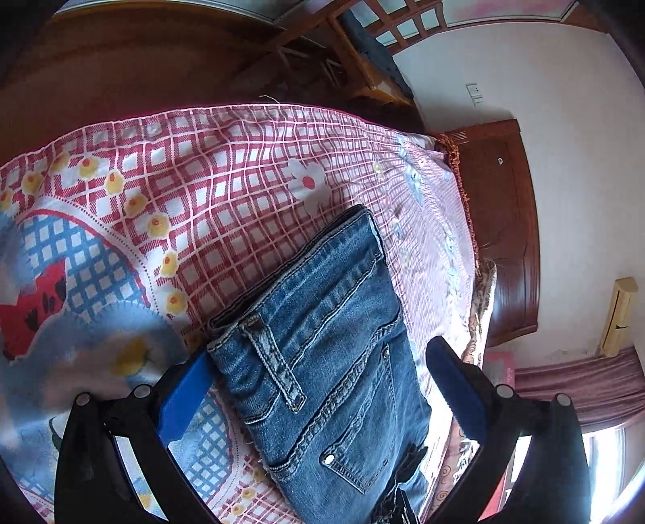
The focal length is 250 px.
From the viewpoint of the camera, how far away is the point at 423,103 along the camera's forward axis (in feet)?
4.385

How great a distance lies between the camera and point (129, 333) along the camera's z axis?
70mm

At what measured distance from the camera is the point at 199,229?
0.100 meters

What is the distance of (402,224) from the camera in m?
0.342

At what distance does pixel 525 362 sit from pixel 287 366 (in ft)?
9.530

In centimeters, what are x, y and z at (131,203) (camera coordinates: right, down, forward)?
(-7.6, -2.6, 7.4)

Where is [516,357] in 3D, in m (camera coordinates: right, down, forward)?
(2.006, 0.900, 1.857)

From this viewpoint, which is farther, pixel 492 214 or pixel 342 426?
pixel 492 214

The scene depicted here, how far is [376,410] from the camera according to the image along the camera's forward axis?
17.7 cm

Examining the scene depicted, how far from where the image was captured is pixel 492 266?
1.284m

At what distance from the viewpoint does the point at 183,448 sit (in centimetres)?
7.2

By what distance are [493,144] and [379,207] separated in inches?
62.87

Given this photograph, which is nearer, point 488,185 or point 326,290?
point 326,290

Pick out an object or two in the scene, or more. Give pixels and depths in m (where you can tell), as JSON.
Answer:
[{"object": "patterned bedspread", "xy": [226, 169], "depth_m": 0.110}, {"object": "curtain", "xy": [584, 382]}]

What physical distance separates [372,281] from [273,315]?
0.291ft

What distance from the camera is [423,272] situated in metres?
0.417

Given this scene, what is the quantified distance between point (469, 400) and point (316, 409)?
0.078 metres

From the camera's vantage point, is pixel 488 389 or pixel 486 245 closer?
pixel 488 389
